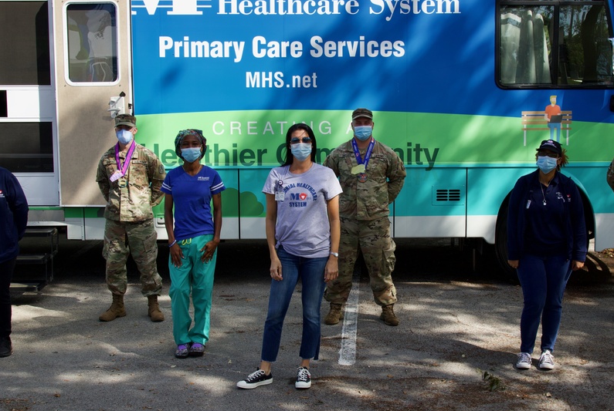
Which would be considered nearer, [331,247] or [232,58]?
[331,247]

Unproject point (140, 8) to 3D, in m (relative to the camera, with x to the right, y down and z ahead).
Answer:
(-1.53, -1.83, 7.52)

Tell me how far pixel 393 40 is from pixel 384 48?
120 mm

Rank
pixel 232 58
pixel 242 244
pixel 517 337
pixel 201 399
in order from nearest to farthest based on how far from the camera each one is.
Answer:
pixel 201 399
pixel 517 337
pixel 232 58
pixel 242 244

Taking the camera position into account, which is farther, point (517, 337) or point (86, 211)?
point (86, 211)

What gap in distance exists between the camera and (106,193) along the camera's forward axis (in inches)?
269

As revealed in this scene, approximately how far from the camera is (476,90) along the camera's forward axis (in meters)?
7.63

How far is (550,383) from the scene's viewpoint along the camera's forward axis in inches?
211

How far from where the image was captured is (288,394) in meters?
5.18

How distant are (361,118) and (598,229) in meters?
2.88

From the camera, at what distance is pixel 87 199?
301 inches

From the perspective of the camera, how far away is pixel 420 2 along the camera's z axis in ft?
24.9

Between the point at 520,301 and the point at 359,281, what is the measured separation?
5.40 ft

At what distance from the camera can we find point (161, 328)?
668 cm

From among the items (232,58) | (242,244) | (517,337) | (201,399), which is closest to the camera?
(201,399)

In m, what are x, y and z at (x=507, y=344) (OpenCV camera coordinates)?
(1.55, 1.07, 6.23)

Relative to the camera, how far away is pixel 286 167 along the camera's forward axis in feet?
17.4

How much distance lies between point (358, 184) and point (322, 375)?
1688mm

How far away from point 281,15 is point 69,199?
263 centimetres

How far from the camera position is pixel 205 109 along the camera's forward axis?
7626 mm

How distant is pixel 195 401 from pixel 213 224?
1351mm

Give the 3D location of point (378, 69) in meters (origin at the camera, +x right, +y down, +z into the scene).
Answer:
(0.68, -1.29, 7.61)

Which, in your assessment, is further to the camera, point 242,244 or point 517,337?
point 242,244
